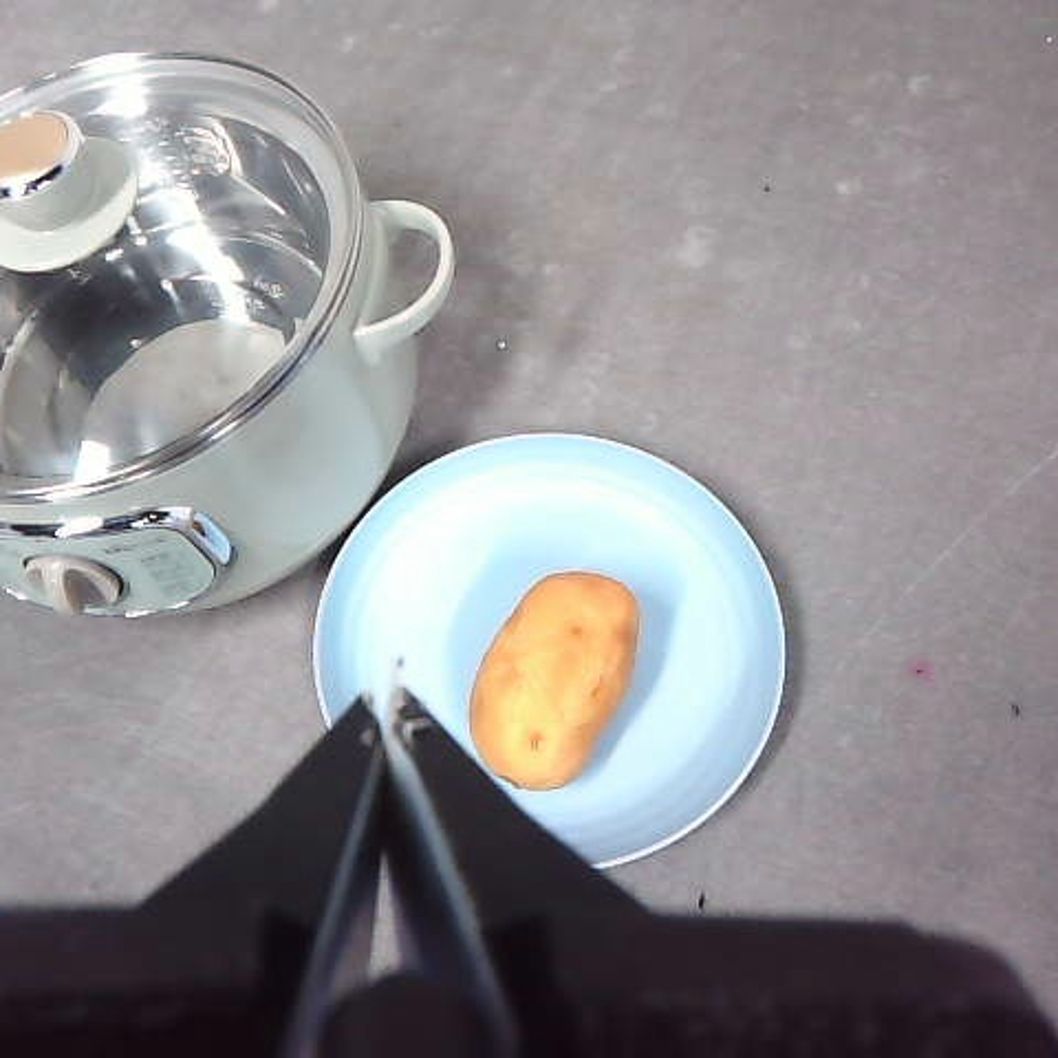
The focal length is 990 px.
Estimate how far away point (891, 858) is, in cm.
38.9
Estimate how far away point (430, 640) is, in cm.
46.2
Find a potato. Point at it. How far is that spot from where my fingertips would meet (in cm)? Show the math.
Where the fingertips would meet: at (387, 717), depth: about 13.4 cm
Potato: at (554, 677), depth: about 38.9 cm
Ahead = object depth - fingertip depth = 38.9 - 13.4 = 25.5 cm
Right of the fingertips: about 6.5 cm
Down from the fingertips: about 3.4 cm
Distance = sqrt(ahead^2 + right^2 + down^2) = sqrt(25.5^2 + 6.5^2 + 3.4^2) = 26.5 cm
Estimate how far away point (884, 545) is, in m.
0.444
